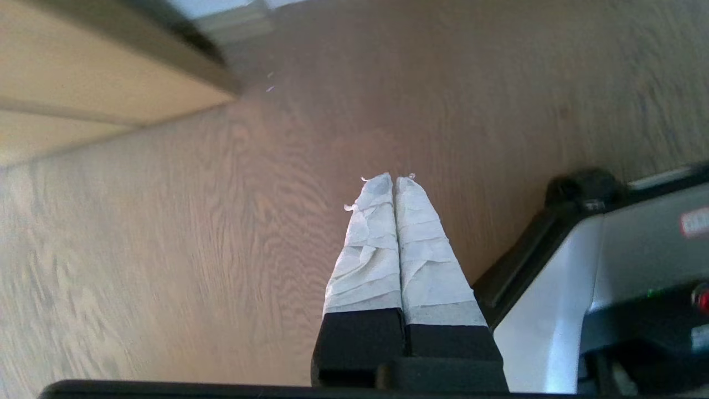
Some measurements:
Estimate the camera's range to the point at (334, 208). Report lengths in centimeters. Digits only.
60.9

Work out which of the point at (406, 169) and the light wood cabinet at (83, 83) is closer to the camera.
light wood cabinet at (83, 83)

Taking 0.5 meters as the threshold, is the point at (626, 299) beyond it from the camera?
No

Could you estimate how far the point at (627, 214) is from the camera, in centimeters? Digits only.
36.6

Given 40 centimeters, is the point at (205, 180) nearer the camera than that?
No

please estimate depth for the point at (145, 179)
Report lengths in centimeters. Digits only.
60.1

